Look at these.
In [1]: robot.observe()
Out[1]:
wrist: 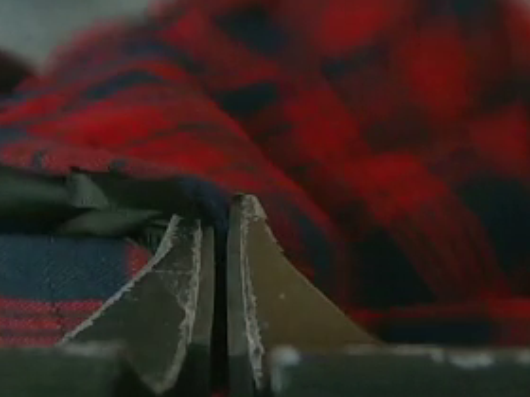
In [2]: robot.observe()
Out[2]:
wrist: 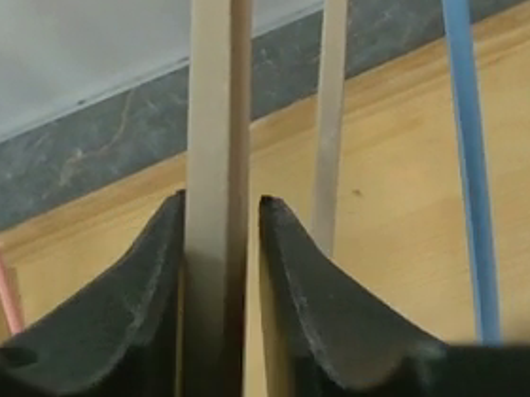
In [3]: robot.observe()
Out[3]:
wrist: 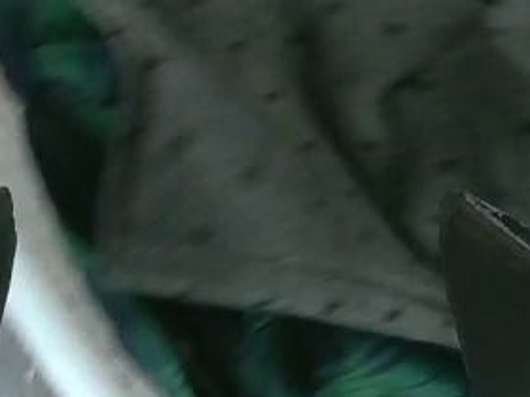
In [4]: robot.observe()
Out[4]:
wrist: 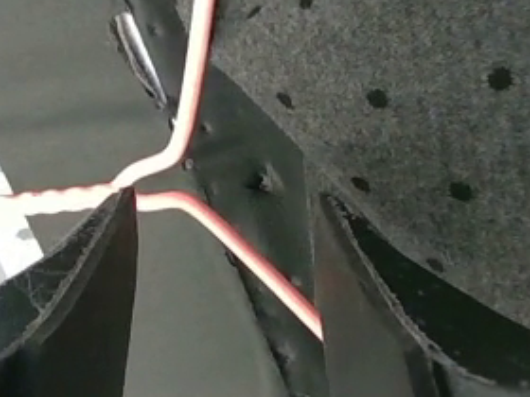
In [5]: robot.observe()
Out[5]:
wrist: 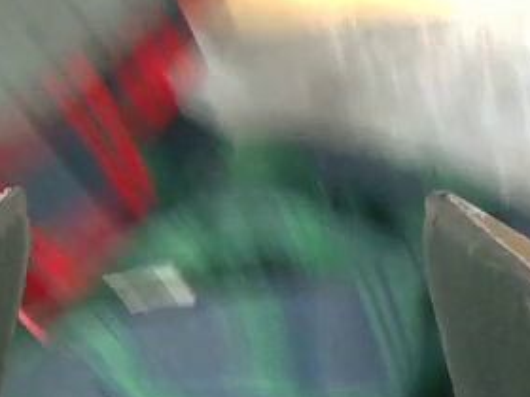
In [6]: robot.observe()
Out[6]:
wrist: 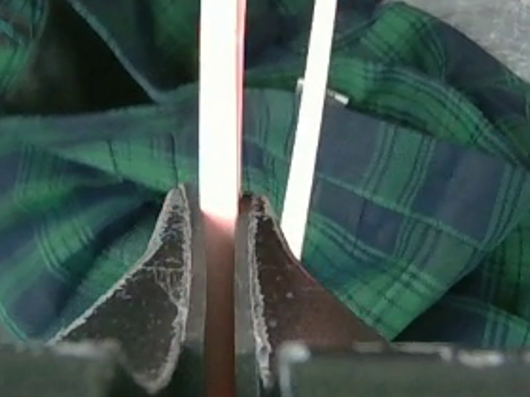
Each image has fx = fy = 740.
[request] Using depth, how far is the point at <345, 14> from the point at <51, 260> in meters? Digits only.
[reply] 0.269
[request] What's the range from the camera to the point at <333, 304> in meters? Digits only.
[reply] 0.092
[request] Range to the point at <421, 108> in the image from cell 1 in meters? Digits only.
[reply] 0.365
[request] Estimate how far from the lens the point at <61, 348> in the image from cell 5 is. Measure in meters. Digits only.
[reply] 0.355
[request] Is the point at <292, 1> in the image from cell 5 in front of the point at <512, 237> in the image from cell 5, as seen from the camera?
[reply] No
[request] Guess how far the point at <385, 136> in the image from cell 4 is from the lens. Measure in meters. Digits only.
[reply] 0.136
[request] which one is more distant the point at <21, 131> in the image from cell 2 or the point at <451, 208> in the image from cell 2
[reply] point at <21, 131> in the image from cell 2
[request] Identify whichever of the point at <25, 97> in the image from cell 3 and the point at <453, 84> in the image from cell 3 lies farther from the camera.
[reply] point at <25, 97> in the image from cell 3
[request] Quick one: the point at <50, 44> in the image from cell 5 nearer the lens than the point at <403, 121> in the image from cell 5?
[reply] Yes
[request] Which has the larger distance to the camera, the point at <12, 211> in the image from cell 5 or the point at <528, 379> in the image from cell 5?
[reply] point at <12, 211> in the image from cell 5
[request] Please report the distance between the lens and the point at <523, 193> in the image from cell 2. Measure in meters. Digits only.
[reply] 0.547
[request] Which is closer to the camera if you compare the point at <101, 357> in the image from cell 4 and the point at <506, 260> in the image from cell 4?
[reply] point at <101, 357> in the image from cell 4
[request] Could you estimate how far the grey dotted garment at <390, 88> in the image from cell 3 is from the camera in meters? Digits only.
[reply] 0.211
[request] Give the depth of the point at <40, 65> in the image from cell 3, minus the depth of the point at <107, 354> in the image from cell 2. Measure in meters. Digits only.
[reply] 0.202
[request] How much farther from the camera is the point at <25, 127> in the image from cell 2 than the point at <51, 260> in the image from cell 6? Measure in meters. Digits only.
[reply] 0.168
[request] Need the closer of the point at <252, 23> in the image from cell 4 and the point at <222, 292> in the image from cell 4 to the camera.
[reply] point at <252, 23> in the image from cell 4
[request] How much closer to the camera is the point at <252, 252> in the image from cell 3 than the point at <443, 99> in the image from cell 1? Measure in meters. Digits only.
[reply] 0.189
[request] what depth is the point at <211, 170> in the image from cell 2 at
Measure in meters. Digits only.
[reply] 0.117
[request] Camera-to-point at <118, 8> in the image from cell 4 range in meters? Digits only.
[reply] 0.190
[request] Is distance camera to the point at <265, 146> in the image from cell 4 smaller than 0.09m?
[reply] No
